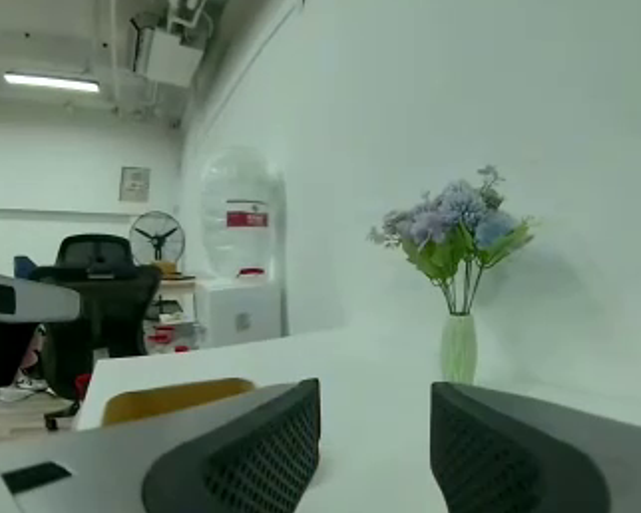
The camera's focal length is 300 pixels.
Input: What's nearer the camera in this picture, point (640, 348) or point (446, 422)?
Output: Point (446, 422).
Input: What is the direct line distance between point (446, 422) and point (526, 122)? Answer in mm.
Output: I get 507 millimeters.
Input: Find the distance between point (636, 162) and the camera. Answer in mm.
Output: The camera is 260 millimeters from point (636, 162).
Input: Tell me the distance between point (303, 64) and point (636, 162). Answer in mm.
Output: Roughly 1181 millimeters in a straight line.
